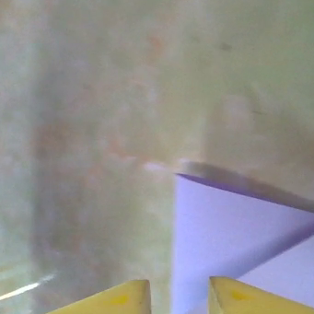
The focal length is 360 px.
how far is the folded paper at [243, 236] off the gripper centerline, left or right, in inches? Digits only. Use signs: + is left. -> -1.0
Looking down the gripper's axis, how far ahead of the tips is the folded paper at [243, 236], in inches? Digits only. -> 1.8
